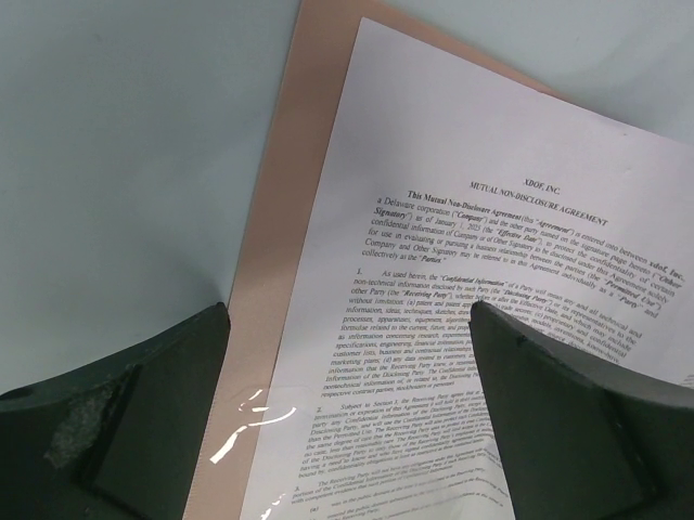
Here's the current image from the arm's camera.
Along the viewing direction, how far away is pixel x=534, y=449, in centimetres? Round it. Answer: 10 cm
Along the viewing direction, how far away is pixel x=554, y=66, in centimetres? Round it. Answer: 17 cm
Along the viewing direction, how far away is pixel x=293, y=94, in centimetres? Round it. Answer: 13 cm
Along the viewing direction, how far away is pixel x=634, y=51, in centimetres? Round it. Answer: 18 cm
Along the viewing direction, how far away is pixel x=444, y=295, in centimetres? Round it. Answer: 19 cm
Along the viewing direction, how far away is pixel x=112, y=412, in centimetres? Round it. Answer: 8 cm
